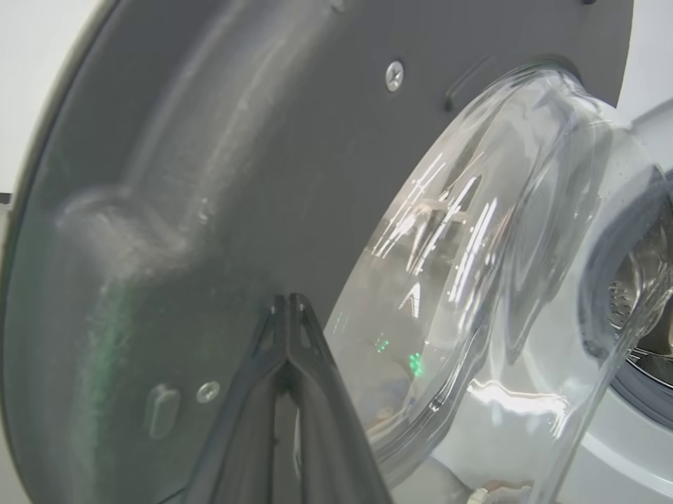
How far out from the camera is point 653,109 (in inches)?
12.80

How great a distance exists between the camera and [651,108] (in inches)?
12.78

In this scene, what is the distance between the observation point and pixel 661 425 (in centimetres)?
41.4

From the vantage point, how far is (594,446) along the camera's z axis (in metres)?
0.446

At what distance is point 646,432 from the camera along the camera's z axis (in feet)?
1.386

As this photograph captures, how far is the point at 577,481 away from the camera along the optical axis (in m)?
0.466
